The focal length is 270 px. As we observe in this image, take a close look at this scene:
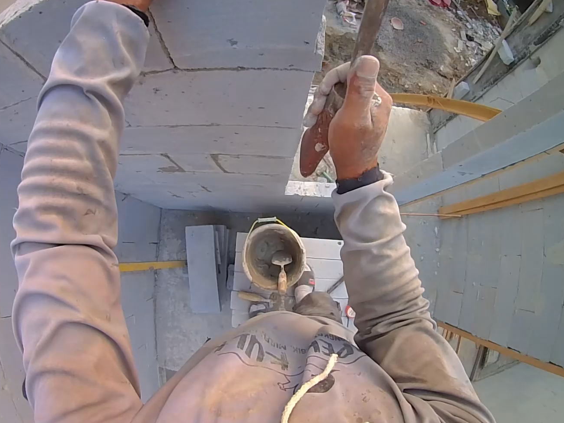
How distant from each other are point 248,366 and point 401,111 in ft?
9.026

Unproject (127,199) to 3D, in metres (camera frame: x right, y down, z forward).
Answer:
(-1.023, -0.076, 1.549)

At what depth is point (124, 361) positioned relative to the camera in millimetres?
160

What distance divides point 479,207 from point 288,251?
1489 millimetres

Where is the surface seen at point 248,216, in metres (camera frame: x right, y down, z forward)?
(-0.274, 0.044, 2.151)

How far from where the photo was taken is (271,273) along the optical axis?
1.261 meters

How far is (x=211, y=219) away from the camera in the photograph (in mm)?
2081

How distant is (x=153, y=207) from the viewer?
2018 millimetres

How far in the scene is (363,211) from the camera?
0.856 feet

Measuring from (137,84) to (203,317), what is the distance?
2.094m

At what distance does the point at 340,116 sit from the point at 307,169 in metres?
0.123

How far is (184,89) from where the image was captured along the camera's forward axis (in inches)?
15.18

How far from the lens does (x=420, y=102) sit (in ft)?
3.935

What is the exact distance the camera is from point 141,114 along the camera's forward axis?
1.541 ft

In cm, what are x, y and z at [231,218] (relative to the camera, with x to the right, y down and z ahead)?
(-39.9, 5.6, 209.7)

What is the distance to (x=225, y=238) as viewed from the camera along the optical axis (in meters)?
2.008

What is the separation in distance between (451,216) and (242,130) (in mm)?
2070

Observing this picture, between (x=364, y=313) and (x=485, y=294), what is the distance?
1857 mm
